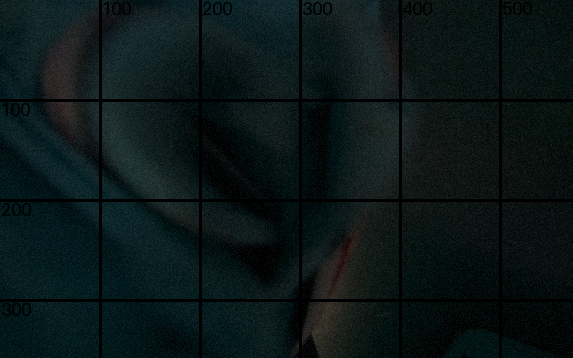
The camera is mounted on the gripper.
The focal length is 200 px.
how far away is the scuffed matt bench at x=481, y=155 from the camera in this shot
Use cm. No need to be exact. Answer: About 14cm.
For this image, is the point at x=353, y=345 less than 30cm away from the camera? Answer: Yes.
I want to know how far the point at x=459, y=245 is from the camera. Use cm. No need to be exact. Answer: About 15cm.
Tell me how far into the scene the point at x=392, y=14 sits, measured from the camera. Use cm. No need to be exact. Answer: About 12cm.
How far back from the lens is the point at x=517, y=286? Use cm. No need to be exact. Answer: About 16cm.
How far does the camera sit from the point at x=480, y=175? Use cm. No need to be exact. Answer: About 14cm.
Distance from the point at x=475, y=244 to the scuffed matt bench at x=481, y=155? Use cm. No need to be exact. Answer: About 6cm.
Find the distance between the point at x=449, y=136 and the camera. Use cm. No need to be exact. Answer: About 13cm.
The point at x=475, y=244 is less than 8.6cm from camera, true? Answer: No.
